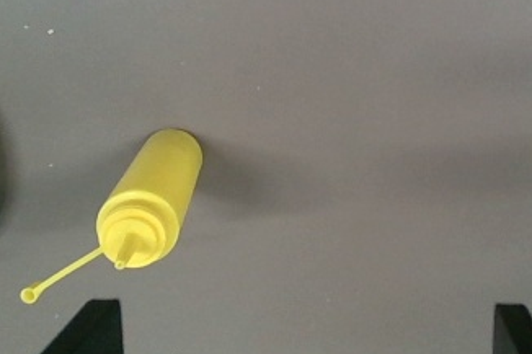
- Where is the yellow squeeze bottle left-right relative to the gripper fingers, and how far (centimetres)? Format: JSON Count right as positive.
- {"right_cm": -10.9}
- What's the z-distance of the yellow squeeze bottle from the camera (centimetres)? Format: JSON
- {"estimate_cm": 37.5}
